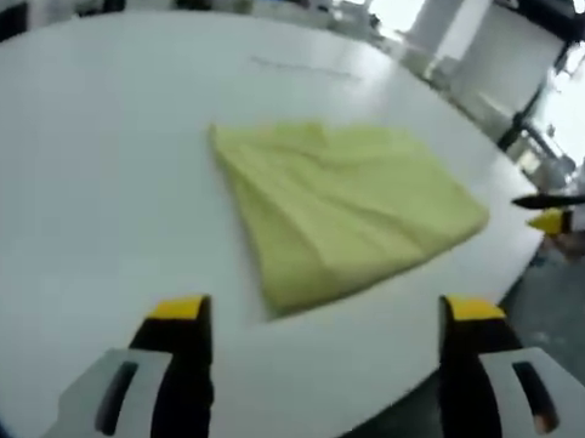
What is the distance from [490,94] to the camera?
3177mm

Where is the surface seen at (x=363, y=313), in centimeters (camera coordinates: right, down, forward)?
(5.4, 7.5, 18.8)

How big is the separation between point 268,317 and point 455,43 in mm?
4818

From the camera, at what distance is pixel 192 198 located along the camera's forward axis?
0.214 metres

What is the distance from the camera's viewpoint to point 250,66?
435mm

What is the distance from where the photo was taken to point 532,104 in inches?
22.92

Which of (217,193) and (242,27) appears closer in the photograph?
(217,193)

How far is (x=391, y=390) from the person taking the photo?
0.150 metres

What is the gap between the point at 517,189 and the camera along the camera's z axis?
18.34 inches

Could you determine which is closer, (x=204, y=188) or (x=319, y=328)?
(x=319, y=328)

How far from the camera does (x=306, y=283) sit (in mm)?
191

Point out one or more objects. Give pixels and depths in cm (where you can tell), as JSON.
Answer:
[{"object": "white table", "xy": [71, 149]}, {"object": "pale yellow garment", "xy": [344, 205], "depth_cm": 25.5}]

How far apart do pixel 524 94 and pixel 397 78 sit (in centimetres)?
431.5

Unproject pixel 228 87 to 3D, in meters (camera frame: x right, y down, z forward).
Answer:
(-0.104, -0.199, 0.356)

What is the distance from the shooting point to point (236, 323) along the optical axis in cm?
16.2

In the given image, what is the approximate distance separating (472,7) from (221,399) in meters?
5.016

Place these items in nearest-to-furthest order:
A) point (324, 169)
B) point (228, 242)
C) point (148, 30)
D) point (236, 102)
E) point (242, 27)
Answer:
point (228, 242) < point (324, 169) < point (236, 102) < point (148, 30) < point (242, 27)

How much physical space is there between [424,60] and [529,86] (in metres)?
2.080
